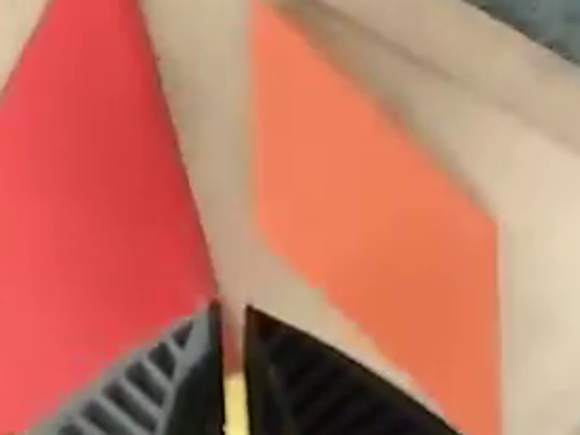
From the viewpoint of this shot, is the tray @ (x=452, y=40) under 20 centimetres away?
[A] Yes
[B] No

A

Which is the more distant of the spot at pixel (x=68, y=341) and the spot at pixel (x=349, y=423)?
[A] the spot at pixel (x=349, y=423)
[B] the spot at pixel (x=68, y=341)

B

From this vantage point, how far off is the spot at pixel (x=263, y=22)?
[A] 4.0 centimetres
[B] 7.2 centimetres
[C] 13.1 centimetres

C

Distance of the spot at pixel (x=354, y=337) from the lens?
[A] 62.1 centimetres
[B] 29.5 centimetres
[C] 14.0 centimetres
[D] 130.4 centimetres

C

